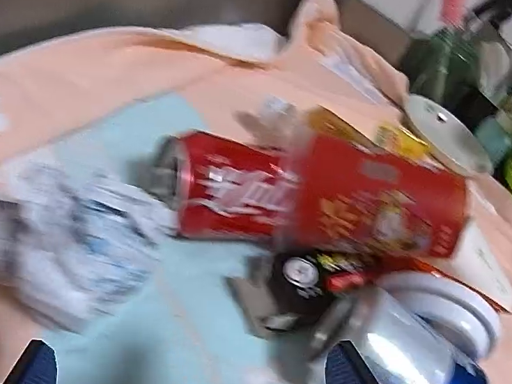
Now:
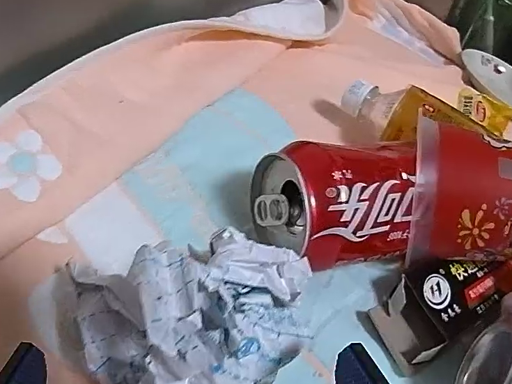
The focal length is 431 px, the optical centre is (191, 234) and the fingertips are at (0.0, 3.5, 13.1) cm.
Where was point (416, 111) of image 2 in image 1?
[318, 127]
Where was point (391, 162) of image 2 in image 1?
[266, 157]
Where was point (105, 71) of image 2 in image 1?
[61, 57]
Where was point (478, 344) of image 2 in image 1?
[328, 313]
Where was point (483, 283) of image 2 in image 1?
[351, 276]
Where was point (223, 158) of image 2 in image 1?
[140, 142]
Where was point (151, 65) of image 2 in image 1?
[101, 58]
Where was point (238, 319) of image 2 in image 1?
[92, 220]
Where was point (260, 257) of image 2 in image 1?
[126, 192]
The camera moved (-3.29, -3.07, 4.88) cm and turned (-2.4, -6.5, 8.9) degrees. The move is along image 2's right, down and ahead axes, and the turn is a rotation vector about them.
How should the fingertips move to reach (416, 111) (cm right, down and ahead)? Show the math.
In image 1: (318, 127)
Lens distortion: too large to triangulate
Depth by eye ≈ 25.4 cm
Right of the camera ≈ 15.2 cm
Down from the camera ≈ -8.3 cm
From the fingertips = (right, down, depth) - fingertips = (15.2, -8.3, 25.4) - (0.0, 3.5, 13.1) = (15.2, -11.8, 12.3) cm
Would closing now pinch that exact spot? no
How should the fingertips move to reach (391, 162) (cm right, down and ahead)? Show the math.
In image 1: (266, 157)
Lens distortion: too large to triangulate
Depth by eye ≈ 19.1 cm
Right of the camera ≈ 9.7 cm
Down from the camera ≈ -3.5 cm
From the fingertips = (right, down, depth) - fingertips = (9.7, -3.5, 19.1) - (0.0, 3.5, 13.1) = (9.7, -7.0, 6.0) cm
Would closing now pinch that exact spot? no
